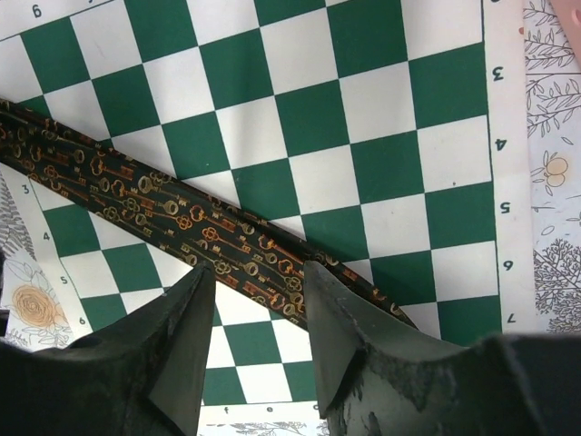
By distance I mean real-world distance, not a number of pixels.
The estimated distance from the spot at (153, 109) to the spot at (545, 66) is 216 mm.
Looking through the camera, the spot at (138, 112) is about 240 mm away.
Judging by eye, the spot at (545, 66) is 209 mm from the camera.
